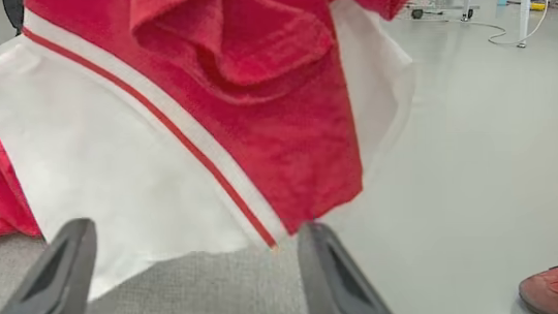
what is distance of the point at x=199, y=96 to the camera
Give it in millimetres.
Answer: 210 millimetres
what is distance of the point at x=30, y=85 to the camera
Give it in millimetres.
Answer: 224 millimetres
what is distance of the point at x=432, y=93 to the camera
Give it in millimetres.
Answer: 1742 millimetres
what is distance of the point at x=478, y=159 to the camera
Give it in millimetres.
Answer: 1320 millimetres
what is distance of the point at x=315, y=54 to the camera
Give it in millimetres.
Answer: 204 millimetres
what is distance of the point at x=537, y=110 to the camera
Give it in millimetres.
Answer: 1650 millimetres
